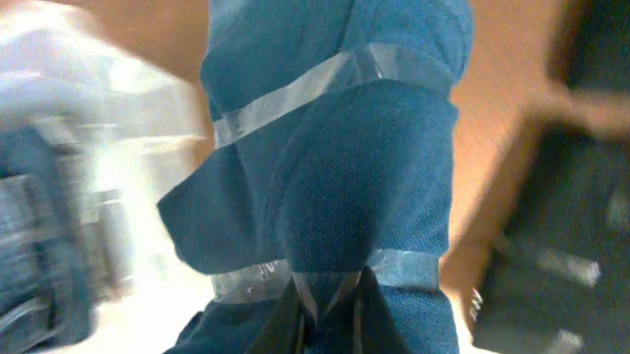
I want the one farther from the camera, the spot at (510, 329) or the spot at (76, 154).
The spot at (76, 154).

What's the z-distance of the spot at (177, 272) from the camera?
36.2 cm.

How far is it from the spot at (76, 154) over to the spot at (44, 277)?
12.9 cm.

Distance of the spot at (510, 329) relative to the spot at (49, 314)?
42.9 cm.

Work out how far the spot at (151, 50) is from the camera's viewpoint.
36.4 cm.

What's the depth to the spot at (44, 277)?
31.7 cm.

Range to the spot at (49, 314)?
32.0 cm.

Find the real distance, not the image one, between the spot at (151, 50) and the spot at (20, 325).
31.1 cm.

